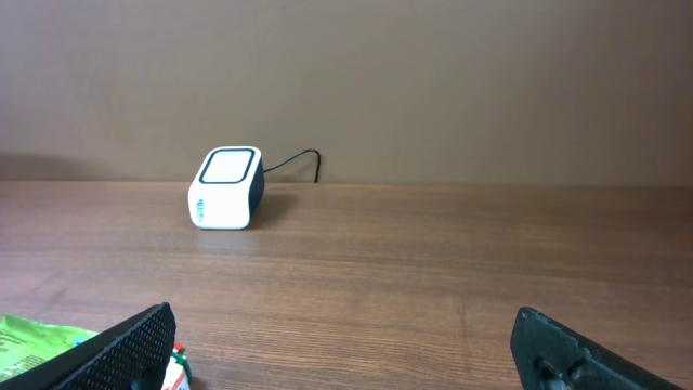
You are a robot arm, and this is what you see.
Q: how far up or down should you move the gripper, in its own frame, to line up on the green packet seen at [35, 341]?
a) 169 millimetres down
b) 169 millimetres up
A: a) 169 millimetres down
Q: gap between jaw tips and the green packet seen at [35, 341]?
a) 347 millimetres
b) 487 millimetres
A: a) 347 millimetres
